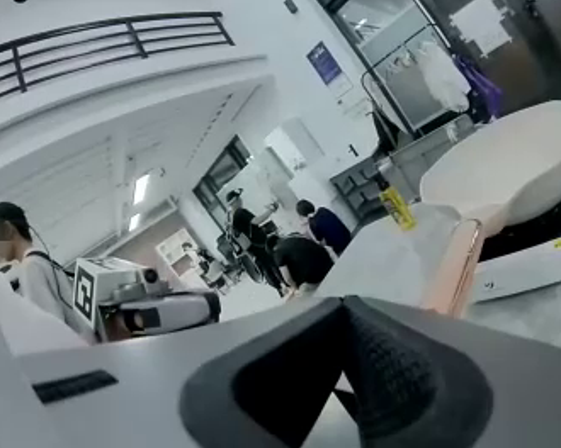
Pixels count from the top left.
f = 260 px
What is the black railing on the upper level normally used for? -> It is normally used to keep people from falling off the edge.
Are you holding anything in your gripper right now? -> No, there is nothing to be seen between my gripper's dark fingers.
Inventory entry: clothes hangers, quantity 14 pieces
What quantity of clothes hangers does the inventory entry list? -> The entry lists 14 pieces.
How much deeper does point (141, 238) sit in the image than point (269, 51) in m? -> 1.88 meters
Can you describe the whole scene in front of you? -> I see a bright indoor room with white walls, tilted in my view, with a black railing along an upper level. Several people in dark tops are in the background, and a person in a cap is at the left near a device with a black-and-white square marker. On the right are a pale curved object, a yellow bottle on a light surface, and clothes hanging on a rack.
